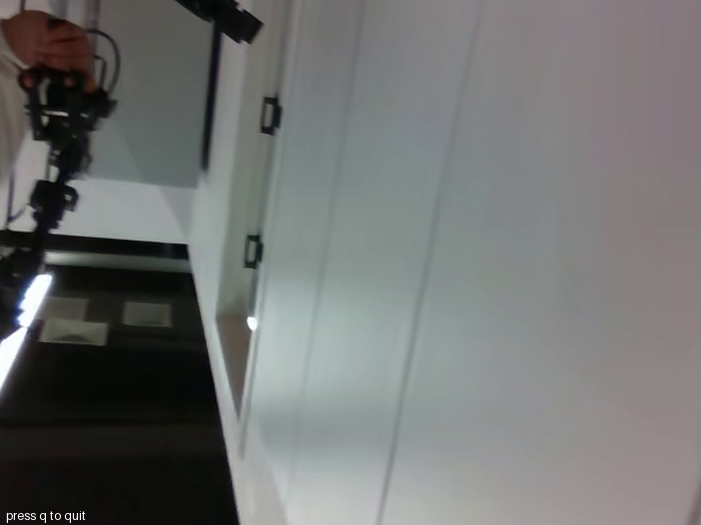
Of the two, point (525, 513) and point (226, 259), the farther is point (226, 259).
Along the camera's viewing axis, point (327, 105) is 0.79m out.
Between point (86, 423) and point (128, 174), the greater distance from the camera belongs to point (86, 423).
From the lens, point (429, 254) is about 0.52m away.
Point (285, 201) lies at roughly 0.94m from the camera.
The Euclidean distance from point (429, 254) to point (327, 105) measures 0.33m.
